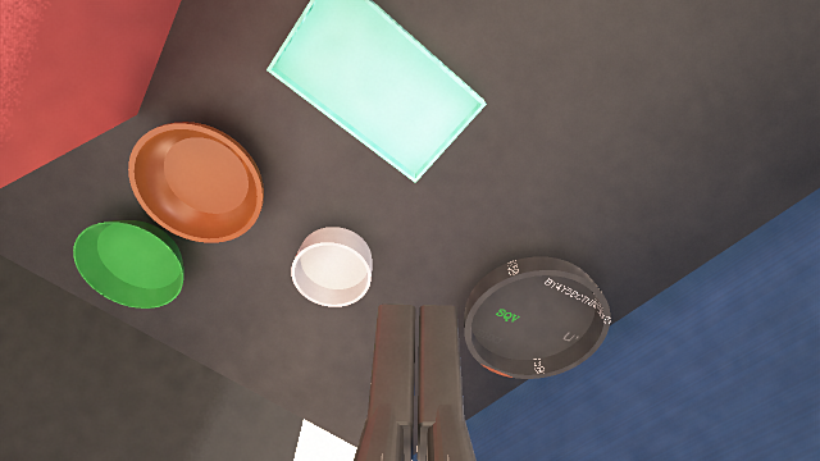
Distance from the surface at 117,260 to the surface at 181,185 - 86 mm
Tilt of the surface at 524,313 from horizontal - 0°
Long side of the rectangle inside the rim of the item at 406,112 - 105 mm
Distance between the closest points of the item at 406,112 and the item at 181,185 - 45 mm
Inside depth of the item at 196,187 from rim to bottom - 16 mm
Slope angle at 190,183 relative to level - 0°
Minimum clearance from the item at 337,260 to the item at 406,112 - 59 mm
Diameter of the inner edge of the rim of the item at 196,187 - 74 mm
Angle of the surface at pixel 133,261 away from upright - 90°
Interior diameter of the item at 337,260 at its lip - 50 mm
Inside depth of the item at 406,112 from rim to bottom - 8 mm
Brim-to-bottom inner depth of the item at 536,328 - 15 mm
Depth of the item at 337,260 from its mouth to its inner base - 17 mm
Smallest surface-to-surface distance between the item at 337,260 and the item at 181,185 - 34 mm
